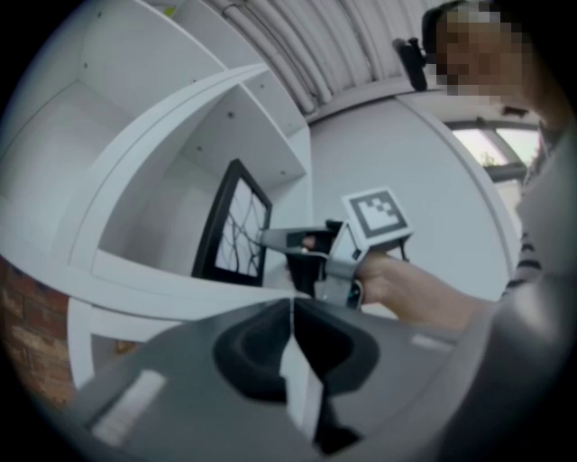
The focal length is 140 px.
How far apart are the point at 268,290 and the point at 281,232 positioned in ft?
0.242

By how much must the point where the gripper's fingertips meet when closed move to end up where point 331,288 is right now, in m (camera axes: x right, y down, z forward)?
(0.035, 0.007, 0.023)

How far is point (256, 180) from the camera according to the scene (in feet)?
1.227

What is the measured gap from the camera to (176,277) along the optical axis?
0.075 metres

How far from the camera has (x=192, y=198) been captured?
0.301 m

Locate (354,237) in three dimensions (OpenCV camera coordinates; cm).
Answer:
(6.2, 0.7, 12.4)

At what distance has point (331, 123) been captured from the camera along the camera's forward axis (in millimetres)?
1021

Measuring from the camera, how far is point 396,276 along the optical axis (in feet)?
0.410

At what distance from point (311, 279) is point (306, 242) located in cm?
6.5

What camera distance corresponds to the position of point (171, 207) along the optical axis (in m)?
0.254

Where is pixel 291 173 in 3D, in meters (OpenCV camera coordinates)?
(0.004, -0.153, 0.349)

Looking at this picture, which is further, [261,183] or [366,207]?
[261,183]

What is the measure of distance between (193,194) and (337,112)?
1.518 m

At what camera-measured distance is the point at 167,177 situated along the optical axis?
0.806 ft

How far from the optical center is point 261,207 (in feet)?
0.732

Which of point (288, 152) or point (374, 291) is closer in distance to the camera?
point (374, 291)

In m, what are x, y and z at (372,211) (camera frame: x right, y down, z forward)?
(0.087, -0.020, 0.129)

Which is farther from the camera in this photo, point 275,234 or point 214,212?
point 275,234

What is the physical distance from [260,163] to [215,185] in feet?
0.509

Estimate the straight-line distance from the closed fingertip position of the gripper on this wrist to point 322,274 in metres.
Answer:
0.082

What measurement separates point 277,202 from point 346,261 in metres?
0.282

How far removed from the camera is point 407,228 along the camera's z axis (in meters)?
0.113

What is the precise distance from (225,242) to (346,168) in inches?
31.84

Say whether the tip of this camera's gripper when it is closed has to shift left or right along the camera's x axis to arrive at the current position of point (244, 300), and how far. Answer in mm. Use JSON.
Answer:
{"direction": "left", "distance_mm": 52}

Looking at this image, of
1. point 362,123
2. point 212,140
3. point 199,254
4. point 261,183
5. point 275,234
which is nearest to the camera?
point 199,254

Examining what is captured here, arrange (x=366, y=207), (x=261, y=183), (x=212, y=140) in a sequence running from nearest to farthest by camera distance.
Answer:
(x=366, y=207) < (x=212, y=140) < (x=261, y=183)

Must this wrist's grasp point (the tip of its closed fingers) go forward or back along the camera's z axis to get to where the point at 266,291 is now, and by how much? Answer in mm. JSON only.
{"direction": "forward", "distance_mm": 39}
